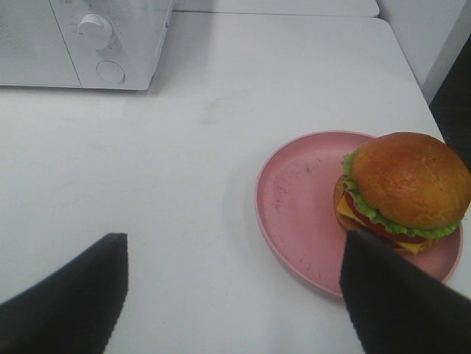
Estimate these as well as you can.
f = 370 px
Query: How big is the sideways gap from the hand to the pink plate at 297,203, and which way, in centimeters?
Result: 7.4 cm right, more or less.
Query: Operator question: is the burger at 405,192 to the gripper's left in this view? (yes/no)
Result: No
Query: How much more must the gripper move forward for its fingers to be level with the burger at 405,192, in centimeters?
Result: About 17.3 cm, forward only.
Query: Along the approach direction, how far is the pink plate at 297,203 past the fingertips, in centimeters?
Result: Still 26.0 cm.
